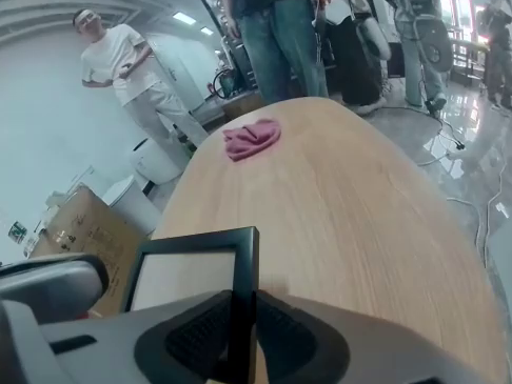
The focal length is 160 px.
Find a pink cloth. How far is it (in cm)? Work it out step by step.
Position in the image: (252, 140)
Edges: (225, 147), (281, 130)
Apparent size = sqrt((281 - 225)**2 + (147 - 130)**2) = 59 px
Physical size ~ 14.2 cm
Distance from the camera = focal length * physical size / apparent size = 160 * 14.2 / 59 = 38.5 cm
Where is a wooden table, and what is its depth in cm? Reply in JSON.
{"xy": [359, 211], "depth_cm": 16.3}
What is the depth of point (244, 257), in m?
0.111
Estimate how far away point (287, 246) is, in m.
0.179
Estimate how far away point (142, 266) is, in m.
0.139
